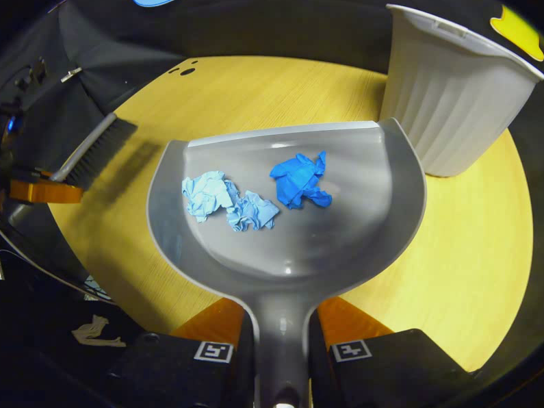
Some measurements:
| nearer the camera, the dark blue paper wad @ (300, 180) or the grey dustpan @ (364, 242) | grey dustpan |
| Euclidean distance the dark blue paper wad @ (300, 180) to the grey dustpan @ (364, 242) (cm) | 7.5 |
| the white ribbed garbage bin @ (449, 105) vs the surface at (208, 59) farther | surface at (208, 59) |
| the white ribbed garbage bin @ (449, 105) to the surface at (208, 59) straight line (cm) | 71.6 |
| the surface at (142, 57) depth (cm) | 52.9 |
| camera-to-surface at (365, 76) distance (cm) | 40.8 |
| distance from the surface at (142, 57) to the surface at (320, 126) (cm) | 83.1 |
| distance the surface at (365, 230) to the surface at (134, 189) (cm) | 35.8 |
